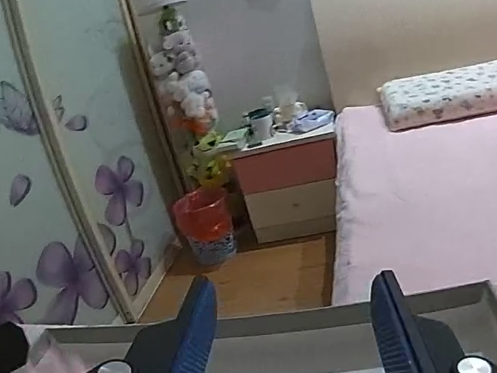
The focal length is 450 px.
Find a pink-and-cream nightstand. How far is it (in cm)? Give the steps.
Position in the image: (285, 176)
Opposite edges: (280, 132), (299, 236)
Size in the image = √((299 − 280)² + (236 − 132)²) = 106 px
True size ≈ 46.3 cm
Depth = focal length × true size / size in the image = 450 × 46.3 / 106 = 196.6 cm
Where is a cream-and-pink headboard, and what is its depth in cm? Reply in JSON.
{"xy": [442, 19], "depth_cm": 184.4}
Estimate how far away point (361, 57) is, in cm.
194.7
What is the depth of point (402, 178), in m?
1.242
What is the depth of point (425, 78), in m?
1.806
